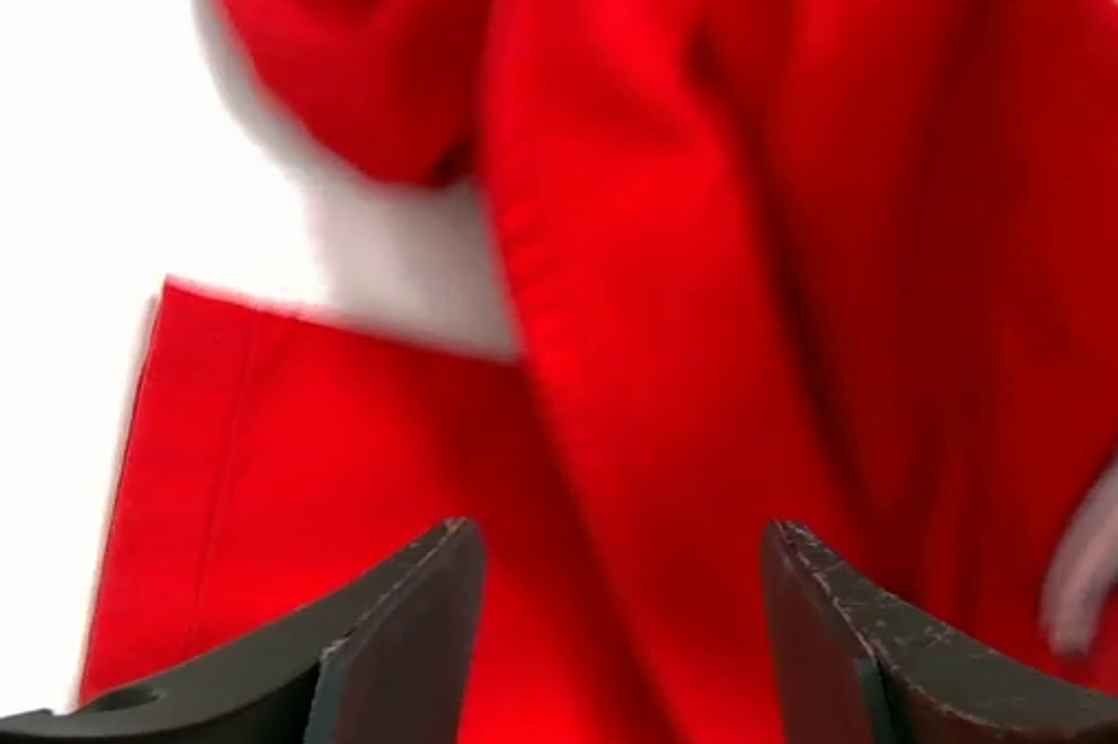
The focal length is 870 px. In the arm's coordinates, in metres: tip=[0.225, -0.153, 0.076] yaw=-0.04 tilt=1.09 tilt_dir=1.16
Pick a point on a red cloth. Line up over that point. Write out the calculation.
Red cloth: pixel (862, 208)
Where the gripper would land: (464, 530)
Gap right in the picture ≈ 0.079 m
Gap up in the picture ≈ 0.078 m
Picture right, in the arm's axes = (cos(yaw), sin(yaw)) = (cos(-0.04), sin(-0.04)) = (0.999, -0.040)
Picture up, in the arm's axes = (-sin(yaw), cos(yaw)) = (0.040, 0.999)
Move = gap right × picture right + gap up × picture up = 0.079 × (0.999, -0.040) + 0.078 × (0.040, 0.999) = (0.082, 0.075) m
New position = tip + move = (0.225, -0.153) + (0.082, 0.075) = (0.307, -0.078) m
Distance to move = √(0.082² + 0.075²) = 0.111 m
Already lined up (within 0.02 m)? 0.111 ≥ 0.02, so no
